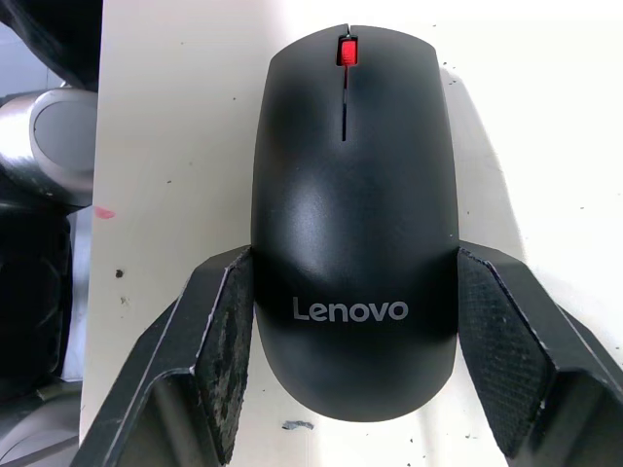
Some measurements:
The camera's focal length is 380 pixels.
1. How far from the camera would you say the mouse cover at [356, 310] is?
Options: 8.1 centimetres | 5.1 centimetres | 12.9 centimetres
8.1 centimetres
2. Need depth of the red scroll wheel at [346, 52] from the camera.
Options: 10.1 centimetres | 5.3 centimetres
10.1 centimetres
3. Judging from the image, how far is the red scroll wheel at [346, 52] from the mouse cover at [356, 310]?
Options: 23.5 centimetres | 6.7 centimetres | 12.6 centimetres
6.7 centimetres
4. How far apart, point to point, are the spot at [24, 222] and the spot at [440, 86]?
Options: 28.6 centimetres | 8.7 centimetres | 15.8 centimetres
28.6 centimetres
